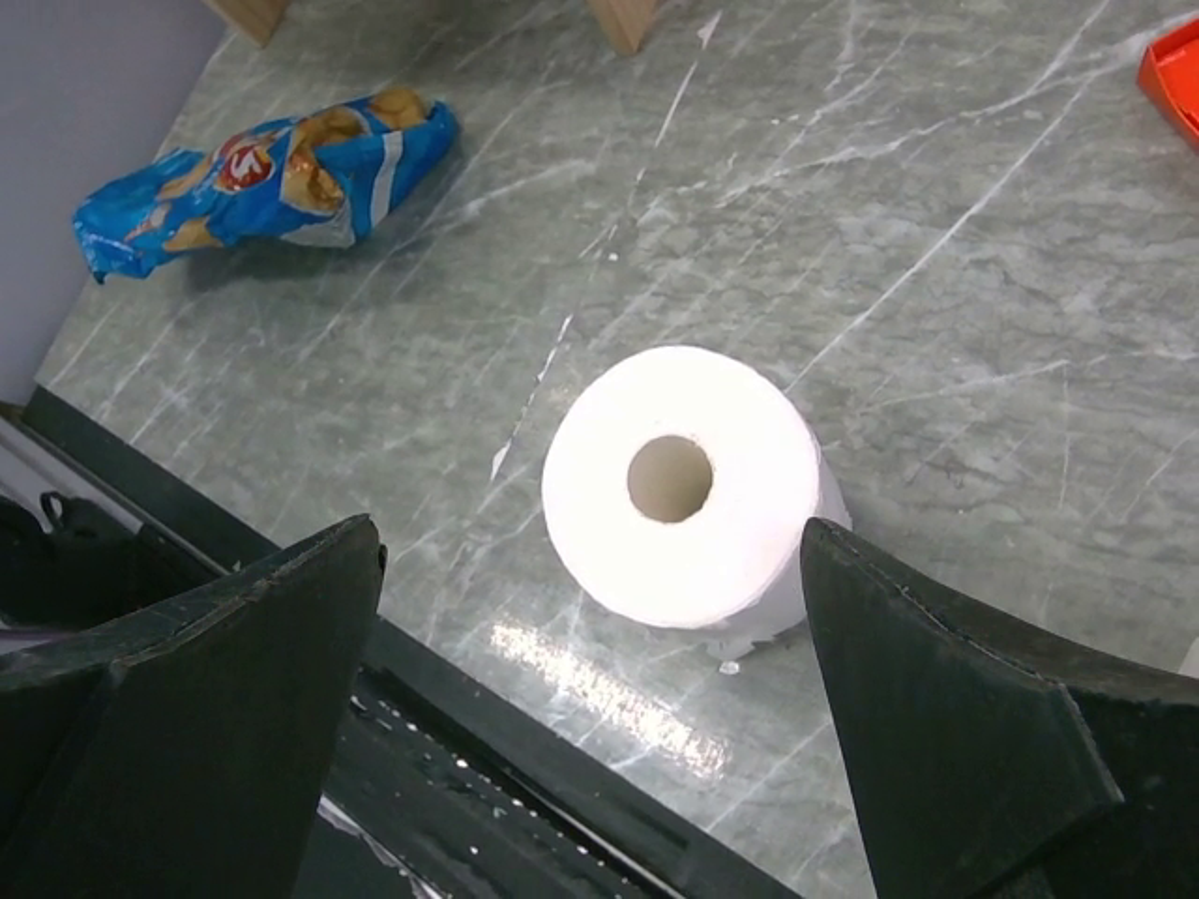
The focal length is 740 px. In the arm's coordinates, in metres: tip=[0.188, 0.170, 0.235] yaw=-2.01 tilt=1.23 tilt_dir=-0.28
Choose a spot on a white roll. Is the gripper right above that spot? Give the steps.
White roll: pixel (684, 482)
Going straight down, the gripper lands at: (748, 601)
Error right in the image ≈ -0.024 m
Error up in the image ≈ 0.047 m
Image right, in the arm's axes = (cos(yaw), sin(yaw)) = (cos(-2.01), sin(-2.01)) = (-0.425, -0.905)
Image up, in the arm's axes = (-sin(yaw), cos(yaw)) = (0.905, -0.425)
Move = error right * image right + error up * image up = -0.024 * (-0.425, -0.905) + 0.047 * (0.905, -0.425) = (0.053, 0.002) m
New position = tip + move = (0.188, 0.170) + (0.053, 0.002) = (0.241, 0.172) m
Distance to move = sqrt(0.053^2 + 0.002^2) = 0.053 m
Lined up (within 0.02 m)? 0.053 >= 0.02, so no
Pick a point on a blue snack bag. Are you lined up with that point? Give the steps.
Blue snack bag: pixel (313, 178)
Going straight down, the gripper lands at: (748, 601)
Error right in the image ≈ -0.237 m
Error up in the image ≈ 0.246 m
Image right, in the arm's axes = (cos(yaw), sin(yaw)) = (cos(-2.01), sin(-2.01)) = (-0.425, -0.905)
Image up, in the arm's axes = (-sin(yaw), cos(yaw)) = (0.905, -0.425)
Move = error right * image right + error up * image up = -0.237 * (-0.425, -0.905) + 0.246 * (0.905, -0.425) = (0.323, 0.110) m
New position = tip + move = (0.188, 0.170) + (0.323, 0.110) = (0.511, 0.280) m
Distance to move = sqrt(0.323^2 + 0.110^2) = 0.341 m
Lined up (within 0.02 m)? 0.341 >= 0.02, so no
